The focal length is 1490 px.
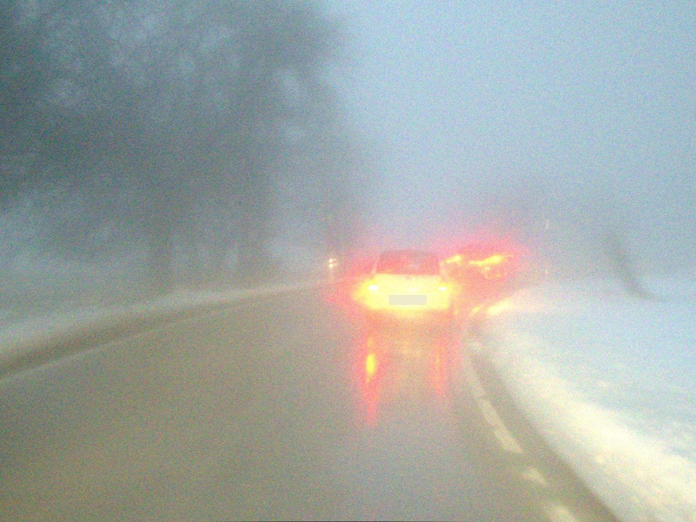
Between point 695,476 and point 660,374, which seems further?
point 660,374

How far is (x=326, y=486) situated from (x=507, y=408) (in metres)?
4.98

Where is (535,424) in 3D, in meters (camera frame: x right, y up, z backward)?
(1.60, -1.38, -12.72)

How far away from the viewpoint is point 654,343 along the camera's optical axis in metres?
22.4

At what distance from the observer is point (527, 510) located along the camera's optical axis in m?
8.57

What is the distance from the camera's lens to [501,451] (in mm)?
10764

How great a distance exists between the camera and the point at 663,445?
10544 millimetres

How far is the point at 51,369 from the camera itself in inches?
655

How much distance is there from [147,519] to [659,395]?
754 cm

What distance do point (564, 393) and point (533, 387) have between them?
1.16 m

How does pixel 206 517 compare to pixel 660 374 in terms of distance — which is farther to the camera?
pixel 660 374

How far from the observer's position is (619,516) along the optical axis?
328 inches

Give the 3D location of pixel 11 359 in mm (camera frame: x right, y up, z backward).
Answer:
(-4039, -1181, -17846)

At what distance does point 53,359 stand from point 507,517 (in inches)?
428

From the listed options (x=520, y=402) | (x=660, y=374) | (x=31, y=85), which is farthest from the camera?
(x=31, y=85)

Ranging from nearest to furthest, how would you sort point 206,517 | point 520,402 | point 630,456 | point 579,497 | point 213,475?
point 206,517
point 579,497
point 213,475
point 630,456
point 520,402

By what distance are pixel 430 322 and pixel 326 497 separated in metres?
17.5

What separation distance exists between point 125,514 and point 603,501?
284cm

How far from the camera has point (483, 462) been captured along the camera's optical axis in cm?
1032

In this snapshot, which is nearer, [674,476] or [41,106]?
[674,476]

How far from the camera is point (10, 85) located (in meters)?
21.7

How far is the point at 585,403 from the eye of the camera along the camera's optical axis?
13.6m

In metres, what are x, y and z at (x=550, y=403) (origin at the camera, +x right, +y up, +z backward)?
(1.96, -1.36, -14.45)
